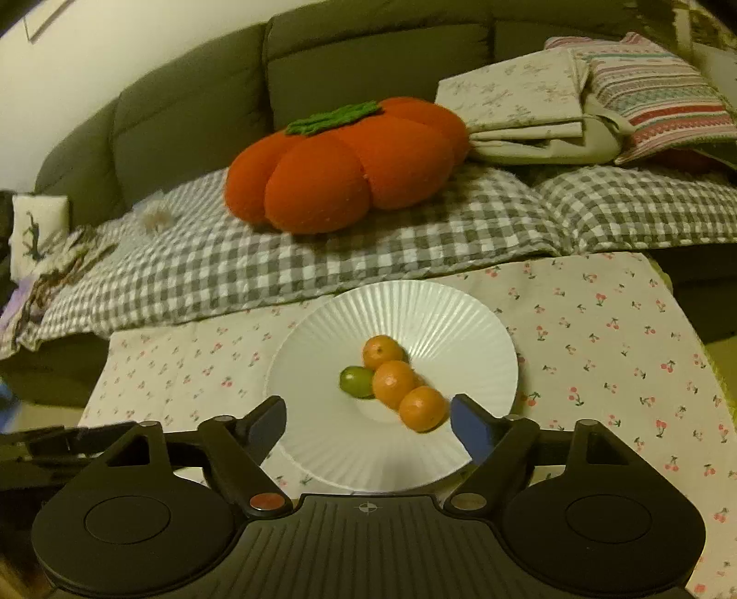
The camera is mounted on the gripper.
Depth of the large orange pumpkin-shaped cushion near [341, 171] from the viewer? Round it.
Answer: 36 cm
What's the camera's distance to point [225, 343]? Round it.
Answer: 40 cm
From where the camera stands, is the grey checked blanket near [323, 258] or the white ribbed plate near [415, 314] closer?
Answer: The white ribbed plate
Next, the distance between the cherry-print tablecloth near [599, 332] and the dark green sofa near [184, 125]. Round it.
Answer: 104 cm
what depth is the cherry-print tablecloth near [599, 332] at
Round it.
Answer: 29 cm
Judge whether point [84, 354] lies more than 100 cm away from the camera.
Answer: No
